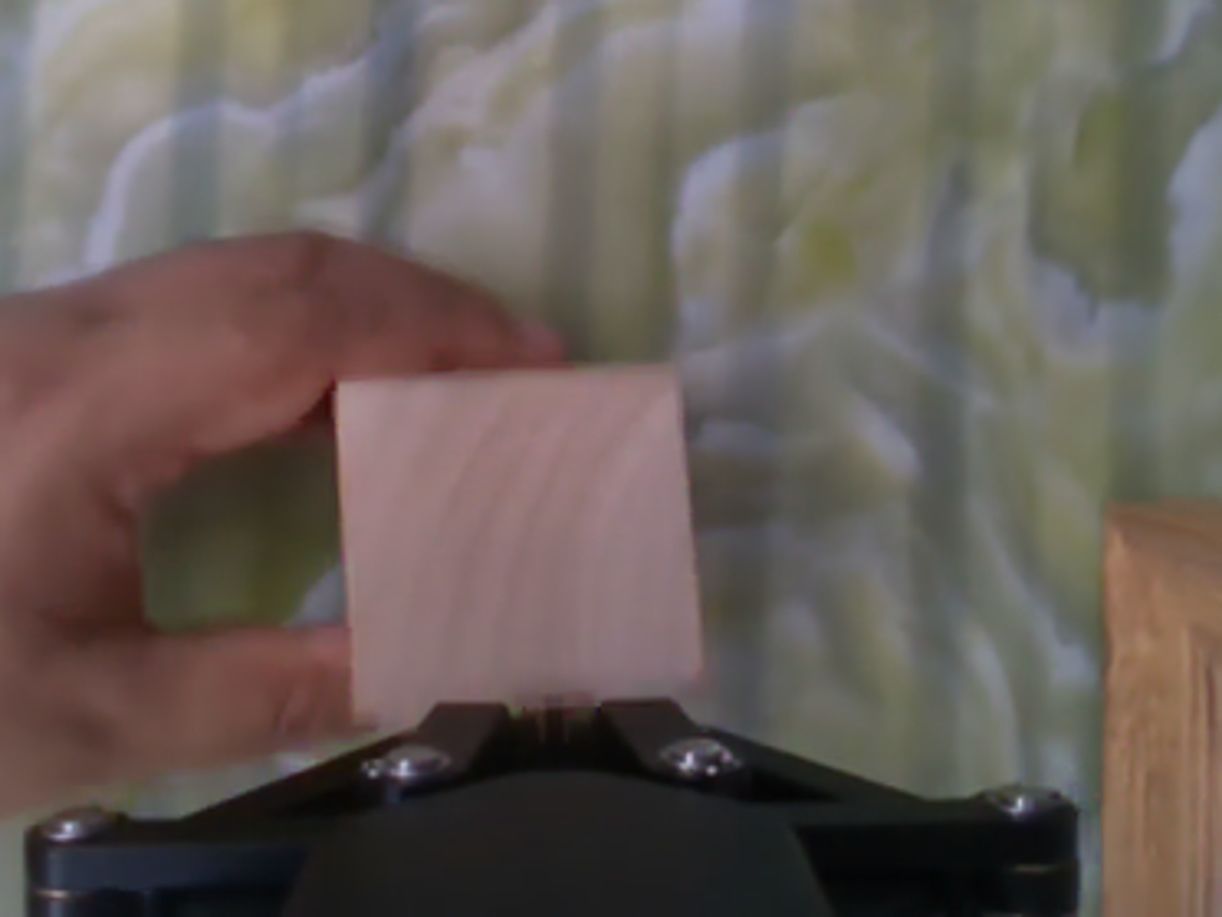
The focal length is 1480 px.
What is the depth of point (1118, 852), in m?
0.301
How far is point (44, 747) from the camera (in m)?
0.224
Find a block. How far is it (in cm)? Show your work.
Location: (514, 471)
Edges: (347, 557), (691, 530)
Apparent size = √((691 - 347)² + (557 - 530)²) = 345 px
Physical size ≈ 4.4 cm
Depth = focal length × physical size / apparent size = 1480 × 4.4 / 345 = 18.9 cm
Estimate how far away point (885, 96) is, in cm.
31.6
